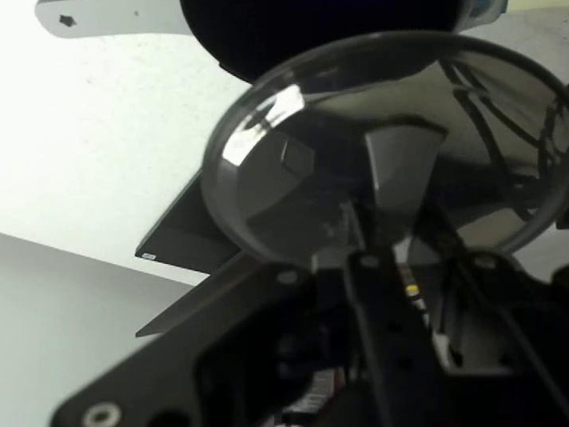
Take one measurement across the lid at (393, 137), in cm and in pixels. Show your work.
True span ≈ 5.4 cm
Opposite edges: (386, 32), (400, 238)
Apparent span = √((400 − 386)² + (238 − 32)²) = 206 px
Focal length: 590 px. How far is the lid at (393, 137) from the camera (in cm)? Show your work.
Distance from the camera = focal length × true span / apparent span = 590 × 5.4 / 206 = 15.5 cm
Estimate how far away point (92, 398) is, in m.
0.09
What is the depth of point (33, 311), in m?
0.74
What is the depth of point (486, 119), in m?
0.15
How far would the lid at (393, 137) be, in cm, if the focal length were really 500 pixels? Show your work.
Distance from the camera = focal length × true span / apparent span = 500 × 5.4 / 206 = 13.1 cm
